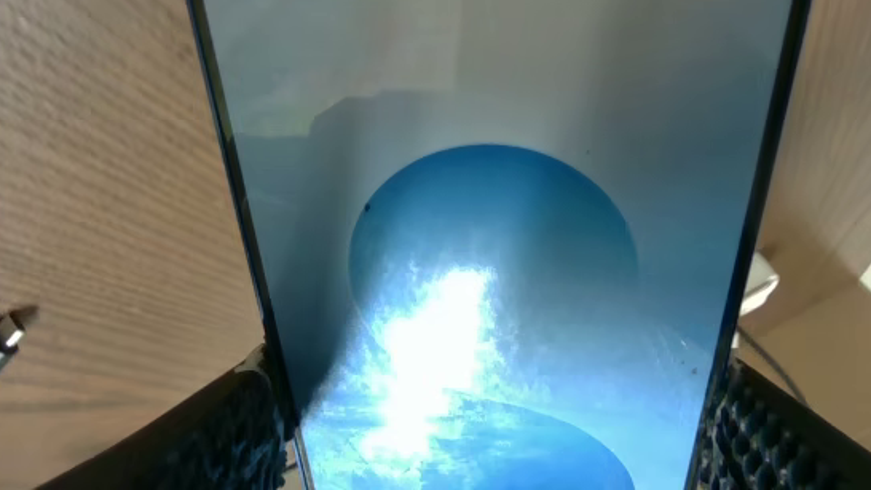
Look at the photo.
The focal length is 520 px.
What's the range from the camera to the phone at (500, 235) (inches)?
It's roughly 3.0 inches from the lens.

Teleop question: on the wrist feed, do I drive up or down to aim at the phone at (500, 235)?
Shift up.

